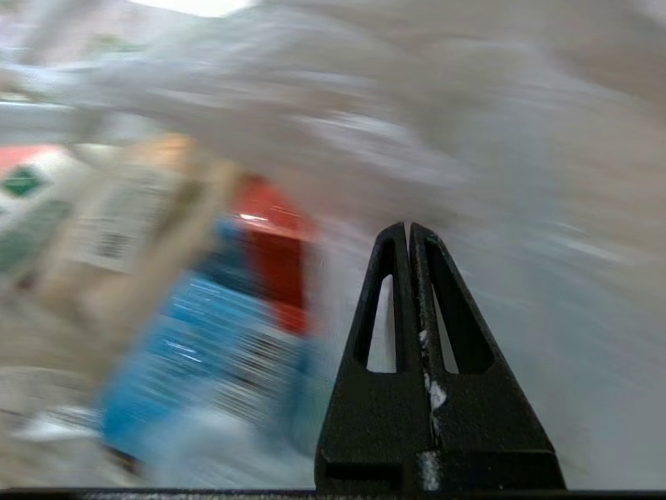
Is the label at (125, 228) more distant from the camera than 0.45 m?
No
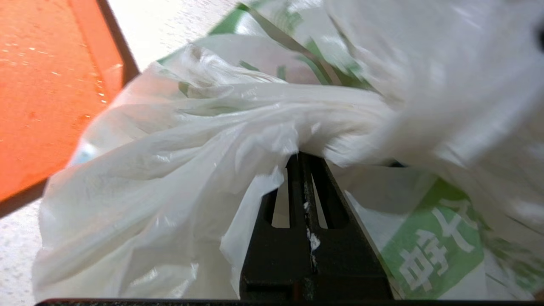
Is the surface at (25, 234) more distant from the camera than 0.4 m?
No
